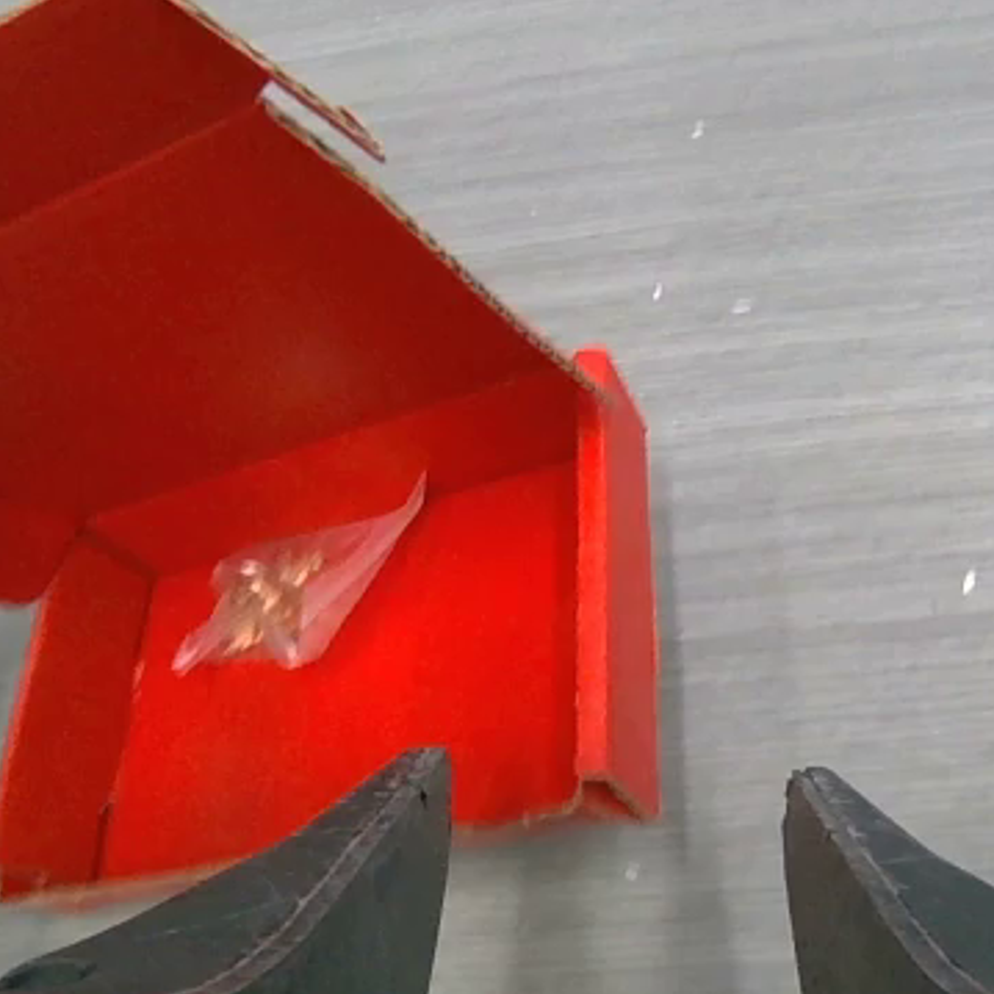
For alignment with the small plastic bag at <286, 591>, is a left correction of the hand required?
Yes

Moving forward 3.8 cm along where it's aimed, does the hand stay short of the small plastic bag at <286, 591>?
Yes

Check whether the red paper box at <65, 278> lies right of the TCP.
No

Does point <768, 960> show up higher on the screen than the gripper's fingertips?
No

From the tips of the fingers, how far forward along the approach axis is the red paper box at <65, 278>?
56 mm

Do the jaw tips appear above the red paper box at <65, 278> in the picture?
No

